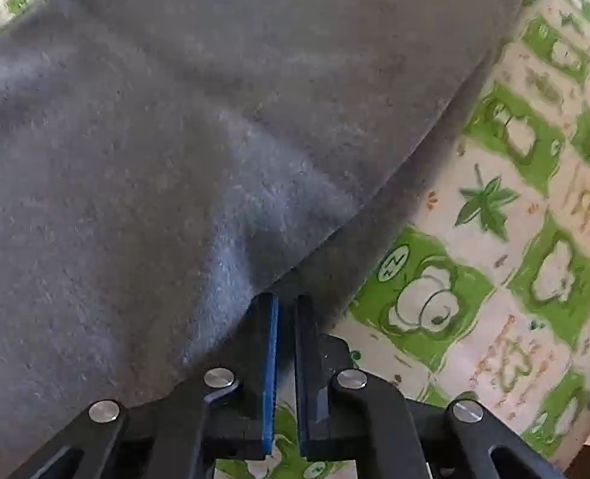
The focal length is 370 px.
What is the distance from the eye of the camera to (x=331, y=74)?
0.120m

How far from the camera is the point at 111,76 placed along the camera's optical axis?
0.388 ft

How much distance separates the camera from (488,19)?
5.09 inches

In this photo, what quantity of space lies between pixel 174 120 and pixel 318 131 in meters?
0.049

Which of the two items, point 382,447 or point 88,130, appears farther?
point 88,130

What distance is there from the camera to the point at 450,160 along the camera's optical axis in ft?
0.396

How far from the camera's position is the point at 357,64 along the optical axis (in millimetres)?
122

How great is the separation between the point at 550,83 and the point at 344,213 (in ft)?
0.406

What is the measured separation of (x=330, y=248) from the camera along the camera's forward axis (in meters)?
0.116

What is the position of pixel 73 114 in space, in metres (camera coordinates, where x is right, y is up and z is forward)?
(-0.084, 0.045, 0.115)

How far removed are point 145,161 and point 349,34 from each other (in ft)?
0.294

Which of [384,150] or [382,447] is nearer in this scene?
[382,447]

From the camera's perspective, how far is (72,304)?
0.106 metres

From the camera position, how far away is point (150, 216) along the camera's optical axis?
111 millimetres

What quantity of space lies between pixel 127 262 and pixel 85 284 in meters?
0.018

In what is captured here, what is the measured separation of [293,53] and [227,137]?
41mm

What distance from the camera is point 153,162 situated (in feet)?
0.372

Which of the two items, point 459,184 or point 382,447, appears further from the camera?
point 459,184

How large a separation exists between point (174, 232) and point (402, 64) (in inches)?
3.97

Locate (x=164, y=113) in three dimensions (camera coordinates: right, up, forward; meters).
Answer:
(-0.045, 0.043, 0.116)

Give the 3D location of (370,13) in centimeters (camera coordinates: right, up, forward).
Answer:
(3.1, 9.1, 12.7)
